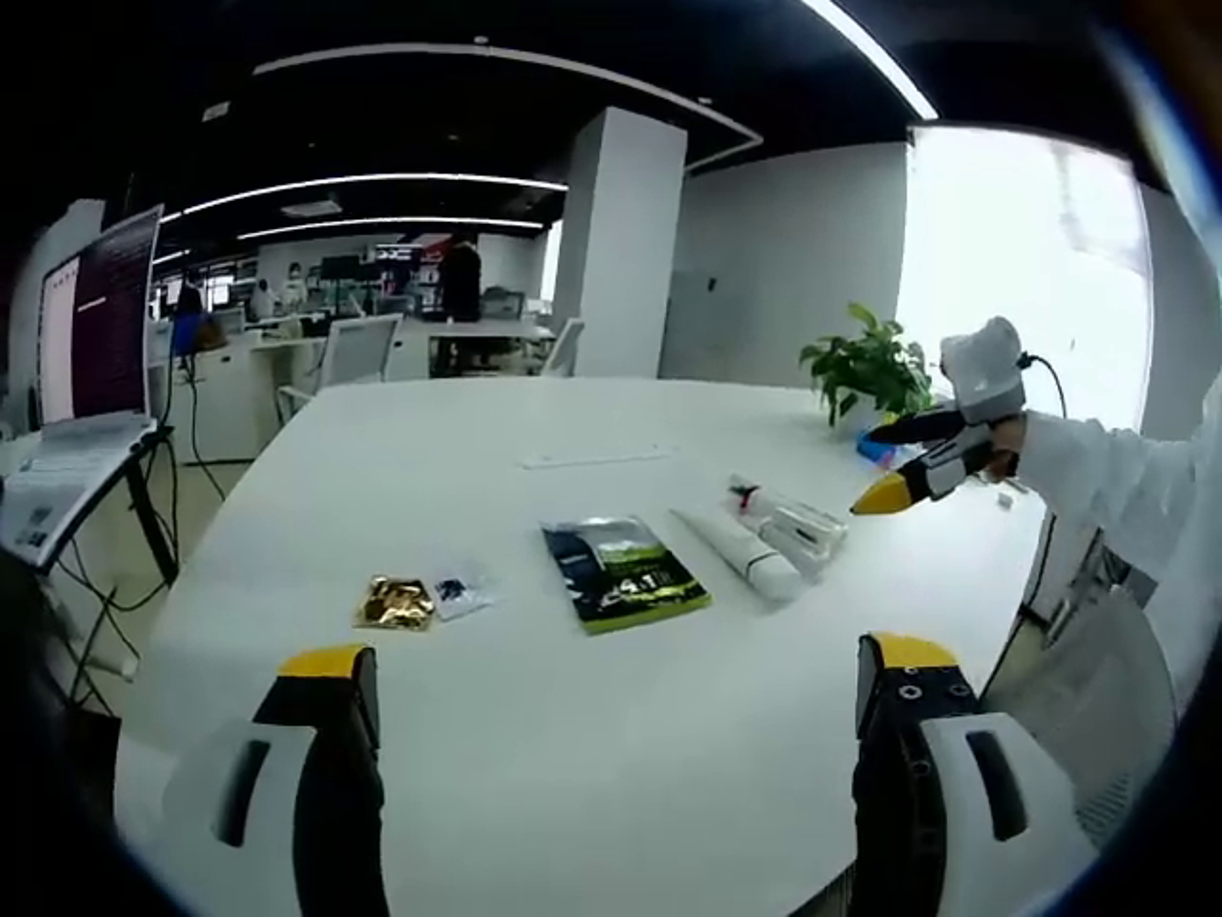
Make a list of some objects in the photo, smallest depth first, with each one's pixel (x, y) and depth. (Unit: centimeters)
1. gold foil packet: [388, 602], 28.3 cm
2. small white packet: [459, 589], 31.7 cm
3. white tube: [768, 572], 35.2 cm
4. white tube: [755, 499], 47.5 cm
5. blue object: [879, 453], 77.8 cm
6. green potted plant: [879, 365], 85.4 cm
7. white office chair: [356, 350], 145.3 cm
8. white office chair: [562, 360], 212.9 cm
9. computer monitor: [342, 268], 355.1 cm
10. computer monitor: [497, 302], 367.0 cm

